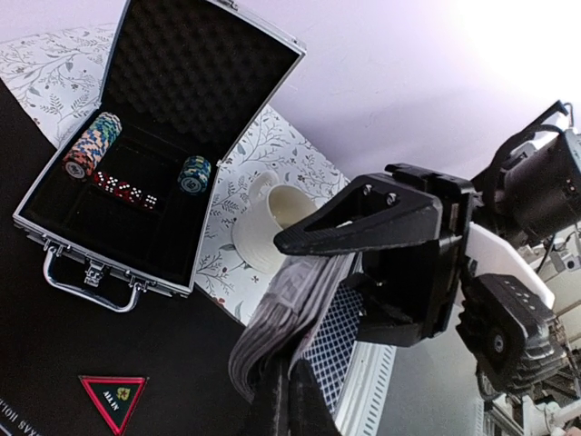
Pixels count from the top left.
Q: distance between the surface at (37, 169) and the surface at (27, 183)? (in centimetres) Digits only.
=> 2.4
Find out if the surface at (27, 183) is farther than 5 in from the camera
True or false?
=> True
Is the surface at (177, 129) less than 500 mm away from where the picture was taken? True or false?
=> True
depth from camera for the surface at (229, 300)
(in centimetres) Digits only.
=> 36.0
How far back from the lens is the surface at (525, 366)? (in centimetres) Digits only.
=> 8.0
